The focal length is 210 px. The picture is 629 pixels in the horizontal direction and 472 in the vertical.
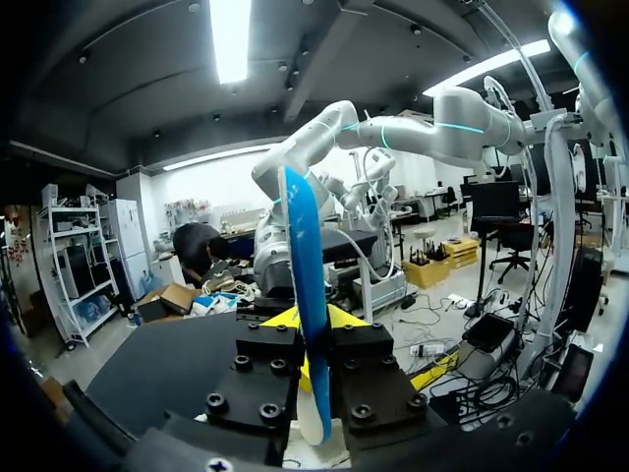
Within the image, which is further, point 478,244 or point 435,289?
point 478,244

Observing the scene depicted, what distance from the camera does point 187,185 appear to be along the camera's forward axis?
13.575ft

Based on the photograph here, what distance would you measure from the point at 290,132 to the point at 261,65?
1917 millimetres

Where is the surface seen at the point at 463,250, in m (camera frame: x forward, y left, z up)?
(2.124, -1.838, -0.245)

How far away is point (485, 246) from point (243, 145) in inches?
178.18

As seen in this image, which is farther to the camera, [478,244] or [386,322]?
[478,244]

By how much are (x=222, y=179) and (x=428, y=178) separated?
18.504ft

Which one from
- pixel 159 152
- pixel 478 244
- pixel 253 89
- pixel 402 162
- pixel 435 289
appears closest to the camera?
pixel 435 289

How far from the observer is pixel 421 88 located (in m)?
3.398

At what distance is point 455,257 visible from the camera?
2.114 m

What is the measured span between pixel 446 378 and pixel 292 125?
486.0 cm

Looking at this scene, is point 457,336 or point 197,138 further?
point 197,138

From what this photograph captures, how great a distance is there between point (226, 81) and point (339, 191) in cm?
170.4

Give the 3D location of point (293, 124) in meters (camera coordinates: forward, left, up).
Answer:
(4.233, 0.520, 2.394)

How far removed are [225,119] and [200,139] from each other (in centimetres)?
70.6

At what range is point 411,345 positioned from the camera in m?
1.170

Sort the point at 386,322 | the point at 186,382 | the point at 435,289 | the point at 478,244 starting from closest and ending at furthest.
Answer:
the point at 186,382 → the point at 386,322 → the point at 435,289 → the point at 478,244

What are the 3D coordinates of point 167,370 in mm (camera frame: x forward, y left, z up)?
(286, 325, -305)

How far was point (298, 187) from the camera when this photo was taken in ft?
0.248

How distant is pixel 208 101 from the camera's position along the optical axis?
291.1 centimetres

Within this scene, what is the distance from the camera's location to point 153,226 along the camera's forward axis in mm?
3676

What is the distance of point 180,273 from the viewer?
9.794 ft

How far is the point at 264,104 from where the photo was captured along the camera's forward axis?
11.989 feet
